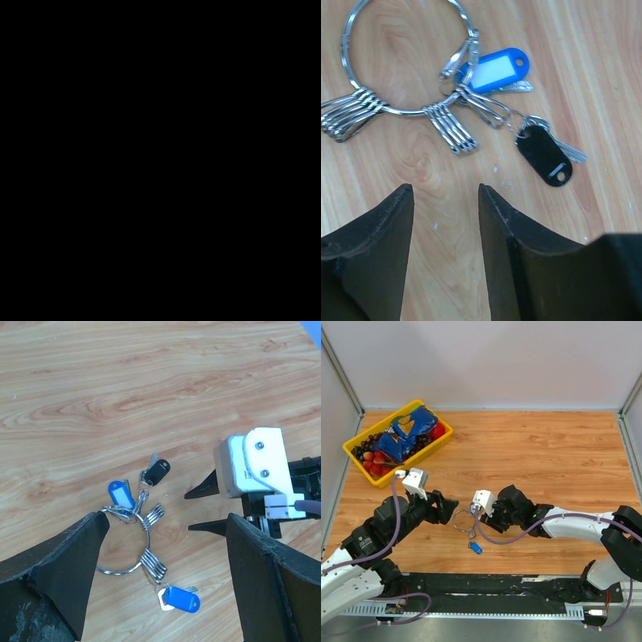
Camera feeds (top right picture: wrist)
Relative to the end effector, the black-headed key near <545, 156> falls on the right.
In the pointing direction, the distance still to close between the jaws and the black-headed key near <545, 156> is 4.2 cm.
